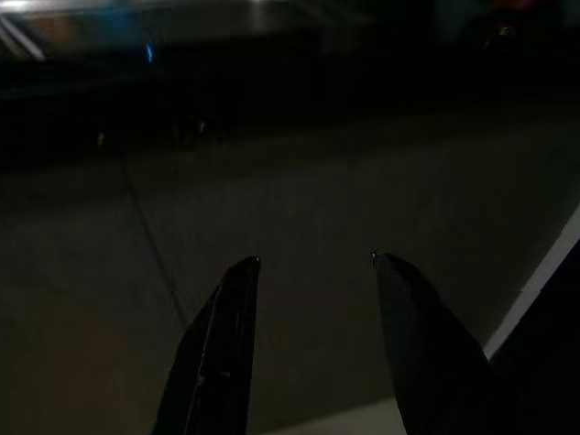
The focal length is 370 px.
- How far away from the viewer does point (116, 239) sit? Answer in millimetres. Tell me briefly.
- Point (116, 239) lies at roughly 332 millimeters from the camera.
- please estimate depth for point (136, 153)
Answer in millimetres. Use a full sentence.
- From the look of it, point (136, 153) is 283 millimeters from the camera.
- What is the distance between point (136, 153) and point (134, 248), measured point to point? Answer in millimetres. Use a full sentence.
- The actual distance between point (136, 153) and point (134, 248) is close to 104 millimeters.
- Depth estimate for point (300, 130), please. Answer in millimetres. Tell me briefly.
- Along the camera's viewing axis, point (300, 130) is 310 millimeters out.
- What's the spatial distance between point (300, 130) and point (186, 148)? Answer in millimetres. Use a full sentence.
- A straight line from point (300, 130) to point (186, 148) would be 96 millimeters long.
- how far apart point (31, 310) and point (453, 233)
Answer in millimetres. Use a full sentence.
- A string stretched from point (31, 310) to point (453, 233) would measure 475 millimeters.
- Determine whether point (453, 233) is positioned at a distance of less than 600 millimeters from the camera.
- yes
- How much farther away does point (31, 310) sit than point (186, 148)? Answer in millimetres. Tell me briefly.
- The extra depth of point (31, 310) over point (186, 148) is 69 millimeters.
